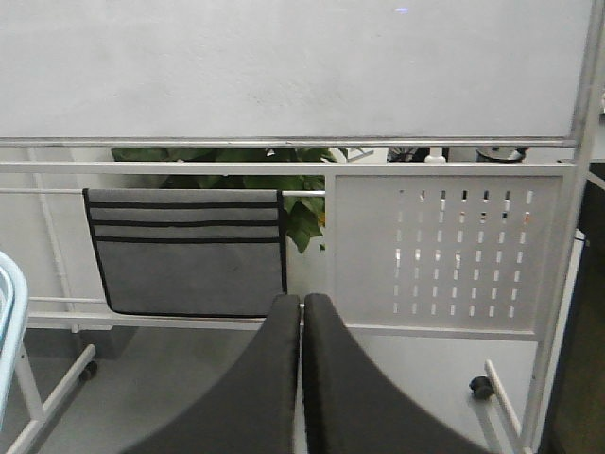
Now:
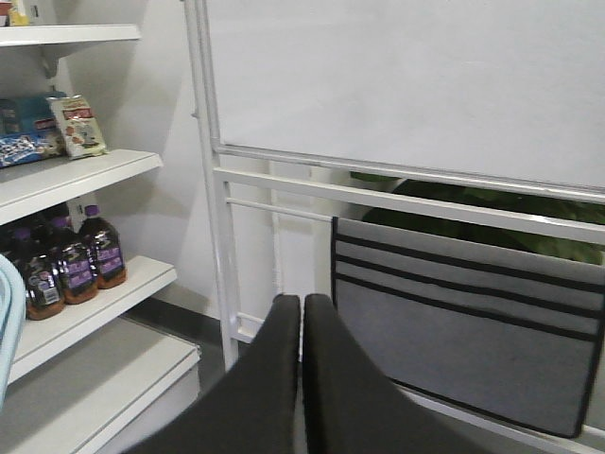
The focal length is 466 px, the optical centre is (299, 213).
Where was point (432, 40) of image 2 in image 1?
[130, 41]
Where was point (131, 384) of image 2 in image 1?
out of view
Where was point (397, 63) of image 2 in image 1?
[108, 59]
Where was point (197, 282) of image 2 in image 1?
out of view
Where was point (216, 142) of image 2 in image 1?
out of view
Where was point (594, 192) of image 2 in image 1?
[256, 141]
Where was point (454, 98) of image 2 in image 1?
[155, 84]
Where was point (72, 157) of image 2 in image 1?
out of view
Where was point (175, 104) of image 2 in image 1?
out of view
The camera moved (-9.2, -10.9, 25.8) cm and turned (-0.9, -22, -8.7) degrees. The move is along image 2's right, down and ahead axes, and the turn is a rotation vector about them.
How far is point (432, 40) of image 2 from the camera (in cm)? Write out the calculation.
In image 1: (130, 41)
Lens distortion: small
Corrected for the turn = (130, 41) rotated by (0.9, 22, 8.7) degrees = (342, 32)
Parallax in x = 342 - 432 = -90 px
Pixels from centre = 342 - 299 = 43 px
Depth = (focal length * move right - pixels from centre * move ahead) / parallax = (466 * (-9.2) - 43 * 25.8) / (-90) = (-4287.2 - 1109.4) / (-90) = -5396.6 / (-90) = 60.0 cm
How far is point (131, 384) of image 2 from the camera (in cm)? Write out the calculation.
In image 1: out of view, so can't triangulate
Depth: about 120.9 cm
